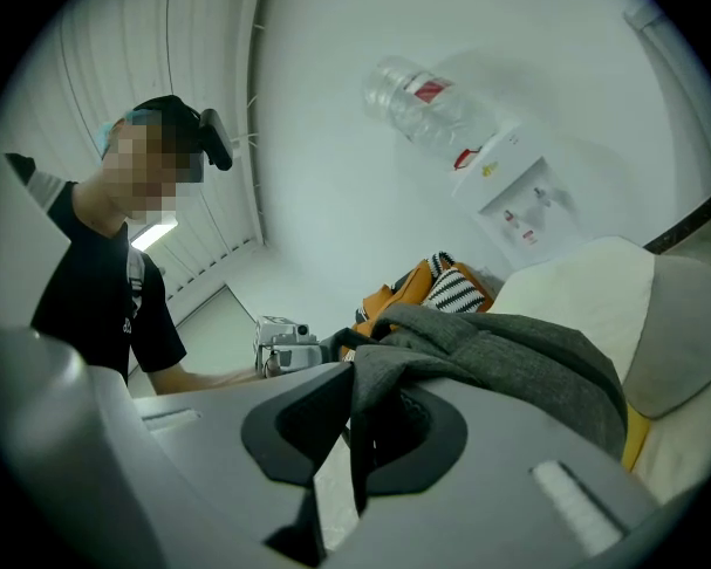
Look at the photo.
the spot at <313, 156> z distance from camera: 113 cm
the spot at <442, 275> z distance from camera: 87 cm
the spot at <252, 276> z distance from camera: 283 cm
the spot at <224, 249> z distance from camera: 259 cm
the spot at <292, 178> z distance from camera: 146 cm
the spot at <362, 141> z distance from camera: 83 cm
